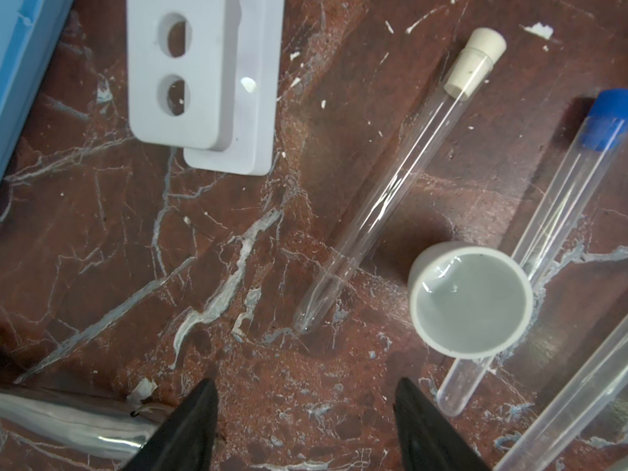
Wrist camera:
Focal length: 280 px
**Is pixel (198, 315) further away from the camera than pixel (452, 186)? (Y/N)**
Y

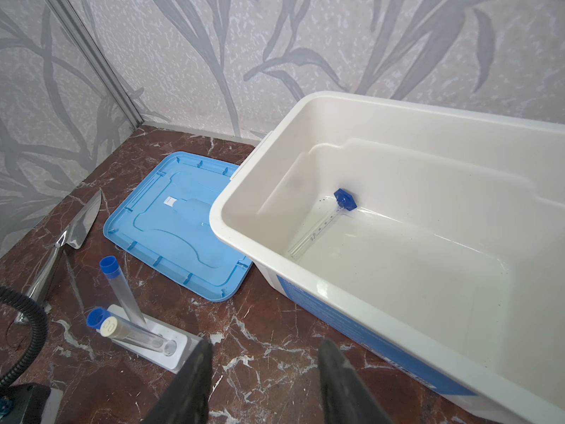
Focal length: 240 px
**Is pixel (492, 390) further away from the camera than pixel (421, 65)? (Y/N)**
N

